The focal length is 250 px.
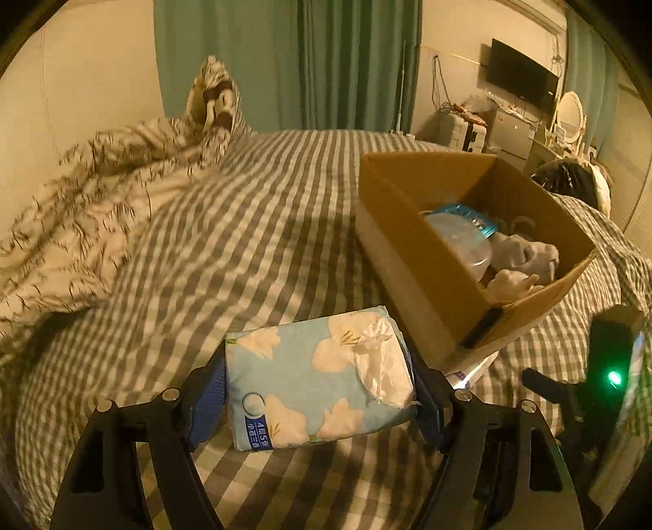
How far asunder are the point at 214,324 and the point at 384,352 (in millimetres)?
112

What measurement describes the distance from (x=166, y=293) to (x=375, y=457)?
0.19 meters

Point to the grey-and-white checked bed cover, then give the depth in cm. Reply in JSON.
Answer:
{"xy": [228, 245], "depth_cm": 22.5}

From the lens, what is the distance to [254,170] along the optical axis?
370mm

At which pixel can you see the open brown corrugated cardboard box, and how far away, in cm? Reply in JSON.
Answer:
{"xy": [412, 261], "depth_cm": 16.5}

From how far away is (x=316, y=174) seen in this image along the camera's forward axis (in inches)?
14.71

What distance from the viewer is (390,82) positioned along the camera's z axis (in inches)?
59.79

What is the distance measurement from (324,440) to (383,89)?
227.7 centimetres

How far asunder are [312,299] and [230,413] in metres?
0.14

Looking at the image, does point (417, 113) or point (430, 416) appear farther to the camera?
point (417, 113)

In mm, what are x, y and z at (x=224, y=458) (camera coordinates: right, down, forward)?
(-41, 80, 85)

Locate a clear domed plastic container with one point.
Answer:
[461,245]

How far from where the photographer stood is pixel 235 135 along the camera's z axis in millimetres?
514

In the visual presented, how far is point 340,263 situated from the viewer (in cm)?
25.3

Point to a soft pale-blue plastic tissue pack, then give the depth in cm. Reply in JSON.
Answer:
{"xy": [318, 383], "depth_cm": 8.6}

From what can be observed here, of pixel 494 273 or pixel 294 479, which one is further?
pixel 494 273

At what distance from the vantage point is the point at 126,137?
0.29 meters

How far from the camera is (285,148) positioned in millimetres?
448

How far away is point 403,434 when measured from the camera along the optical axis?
137mm

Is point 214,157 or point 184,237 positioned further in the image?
point 214,157

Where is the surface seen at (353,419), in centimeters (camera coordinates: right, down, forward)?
(1.3, 5.0, 7.9)
